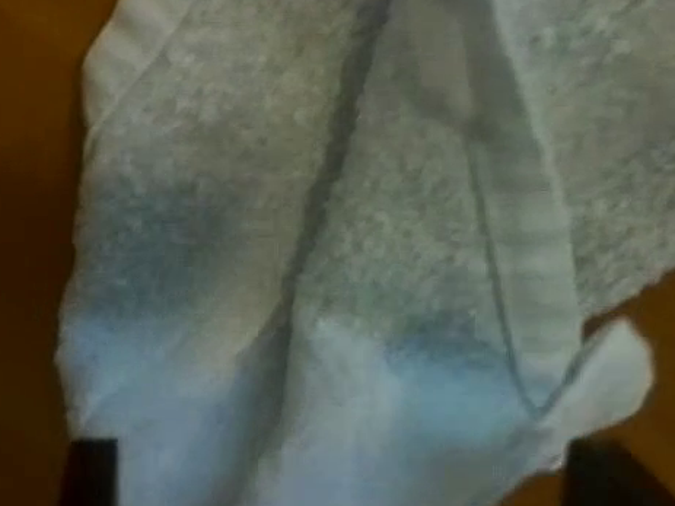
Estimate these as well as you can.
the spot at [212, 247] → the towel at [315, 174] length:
3.2 centimetres
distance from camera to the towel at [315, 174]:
23.5 centimetres
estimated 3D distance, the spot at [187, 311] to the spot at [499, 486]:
8.6 centimetres
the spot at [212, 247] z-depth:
24.9 centimetres
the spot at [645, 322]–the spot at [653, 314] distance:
0.3 centimetres
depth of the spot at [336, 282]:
24.3 centimetres
